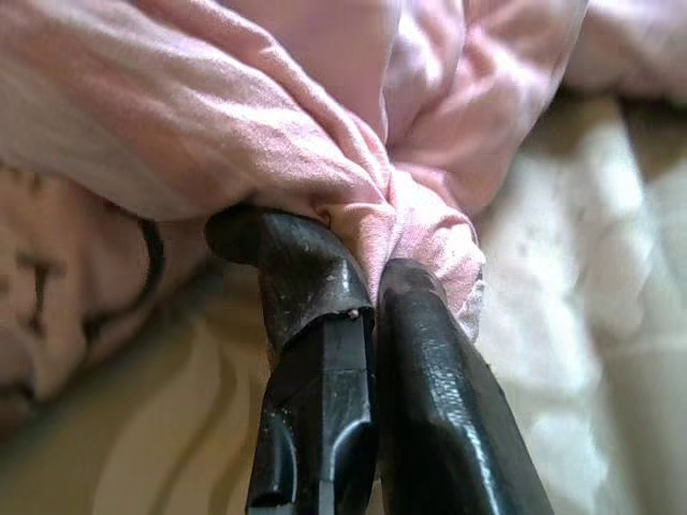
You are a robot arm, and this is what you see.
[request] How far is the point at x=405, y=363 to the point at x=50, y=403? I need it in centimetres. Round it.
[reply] Approximately 11cm.
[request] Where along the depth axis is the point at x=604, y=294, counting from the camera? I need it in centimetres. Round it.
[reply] 17cm from the camera.
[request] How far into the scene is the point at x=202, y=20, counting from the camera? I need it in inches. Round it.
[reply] Roughly 3in from the viewpoint.
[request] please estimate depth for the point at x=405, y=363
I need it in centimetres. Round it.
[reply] It's about 6cm away.
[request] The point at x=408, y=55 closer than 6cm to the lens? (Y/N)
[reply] N
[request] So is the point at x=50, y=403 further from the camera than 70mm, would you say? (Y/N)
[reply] Y
